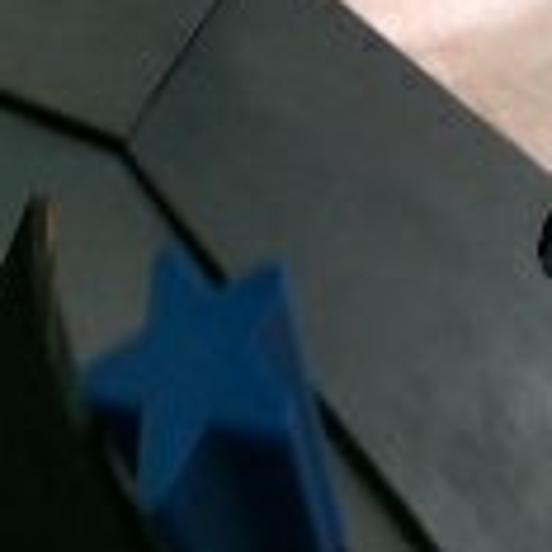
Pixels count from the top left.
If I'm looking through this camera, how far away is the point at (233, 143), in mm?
494 mm.
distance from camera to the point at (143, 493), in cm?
13.4 cm.
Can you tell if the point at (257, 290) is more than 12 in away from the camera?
Nope.
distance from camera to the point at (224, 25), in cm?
56.8 cm.
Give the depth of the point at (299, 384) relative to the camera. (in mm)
170 mm.
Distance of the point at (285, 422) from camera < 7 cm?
Nope.
